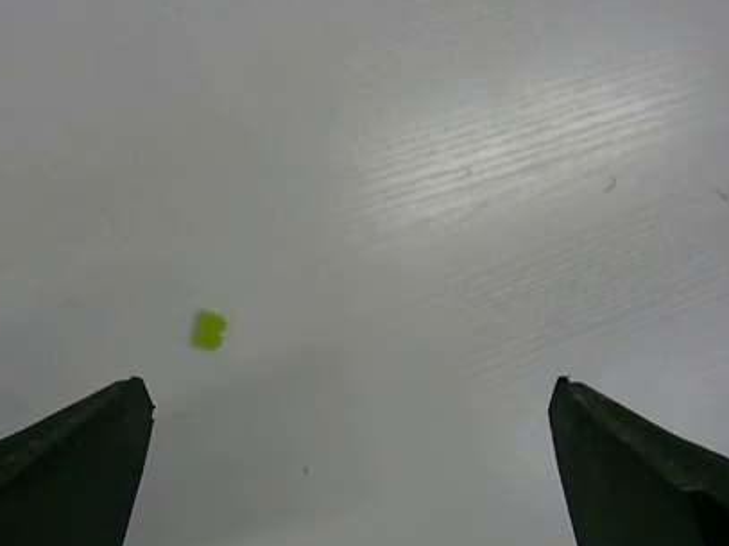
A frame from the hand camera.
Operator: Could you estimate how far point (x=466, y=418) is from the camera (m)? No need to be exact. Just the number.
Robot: 0.34
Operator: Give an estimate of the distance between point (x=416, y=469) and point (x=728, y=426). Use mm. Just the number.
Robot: 164
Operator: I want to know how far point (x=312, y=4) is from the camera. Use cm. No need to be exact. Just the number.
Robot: 32
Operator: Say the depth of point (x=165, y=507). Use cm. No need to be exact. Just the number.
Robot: 32
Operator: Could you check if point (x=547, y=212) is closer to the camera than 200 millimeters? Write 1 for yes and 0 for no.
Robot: 0
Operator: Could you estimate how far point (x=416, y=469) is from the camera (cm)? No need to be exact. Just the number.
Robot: 34
